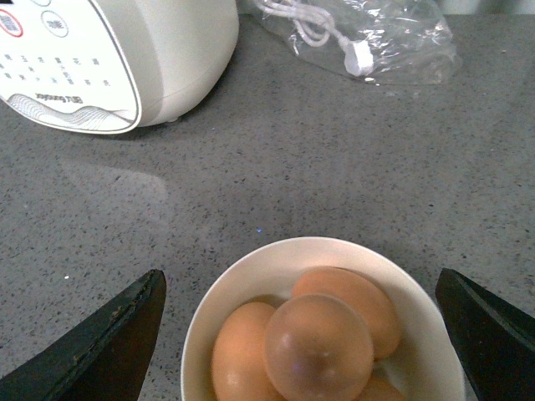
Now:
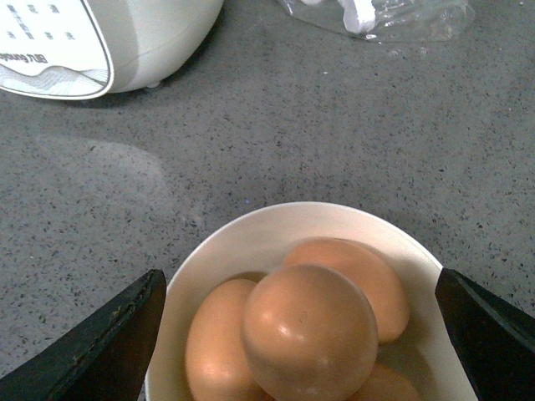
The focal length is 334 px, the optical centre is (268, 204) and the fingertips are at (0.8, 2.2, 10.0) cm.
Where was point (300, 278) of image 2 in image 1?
[311, 306]
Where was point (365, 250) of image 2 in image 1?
[364, 279]
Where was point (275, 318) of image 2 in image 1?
[292, 338]
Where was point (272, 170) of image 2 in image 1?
[280, 202]
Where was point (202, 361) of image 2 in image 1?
[227, 372]
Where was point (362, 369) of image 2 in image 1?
[361, 380]
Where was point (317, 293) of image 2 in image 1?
[325, 318]
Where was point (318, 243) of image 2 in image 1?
[323, 272]
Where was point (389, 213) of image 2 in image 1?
[384, 243]
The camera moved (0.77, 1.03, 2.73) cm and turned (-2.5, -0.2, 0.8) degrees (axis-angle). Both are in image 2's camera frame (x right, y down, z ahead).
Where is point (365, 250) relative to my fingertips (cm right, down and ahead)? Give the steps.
Same point in image 1: (364, 279)
Lens distortion: small
With the camera's turn undone = (364, 279) rotated by (2.5, 0.2, -0.8) degrees = (365, 263)
Shift in y = 263 - 250 = 13 px
Pixels from centre = 263 - 204 = 59 px
Depth = (focal length * move down - pixels from centre * move ahead) / shift = (334 * 1.03 - 59 * 2.73) / 13 = (344.02 - 161.07) / 13 = 182.95 / 13 = 14.1 cm
Right of the camera = (x - centre x) * depth / focal length = (365 - 268) * 14.1 / 334 = 4.1 cm
Down from the camera = (y - centre y) * depth / focal length = (250 - 204) * 14.1 / 334 = 1.9 cm
From the fingertips = (right, down, depth) - fingertips = (4.1, 1.9, 14.1) - (0.8, 2.2, 10.0) = (3.3, -0.3, 4.1) cm
Between the fingers? no
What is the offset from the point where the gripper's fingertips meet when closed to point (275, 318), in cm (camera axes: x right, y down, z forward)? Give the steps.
Same point in image 1: (292, 338)
Lens distortion: small
With the camera's turn undone = (292, 338) rotated by (2.5, 0.2, -0.8) degrees = (295, 321)
Shift in x = 295 - 275 = 20 px
Pixels from centre = 295 - 268 = 27 px
Depth = (focal length * move right - pixels from centre * move ahead) / shift = (334 * 0.77 - 27 * 2.73) / 20 = (257.18 - 73.71) / 20 = 183.47 / 20 = 9.2 cm
Right of the camera = (x - centre x) * depth / focal length = (275 - 268) * 9.2 / 334 = 0.2 cm
Down from the camera = (y - centre y) * depth / focal length = (318 - 204) * 9.2 / 334 = 3.1 cm
From the fingertips = (right, down, depth) - fingertips = (0.2, 3.1, 9.2) - (0.8, 2.2, 10.0) = (-0.6, 0.9, -0.8) cm
Between the fingers? yes
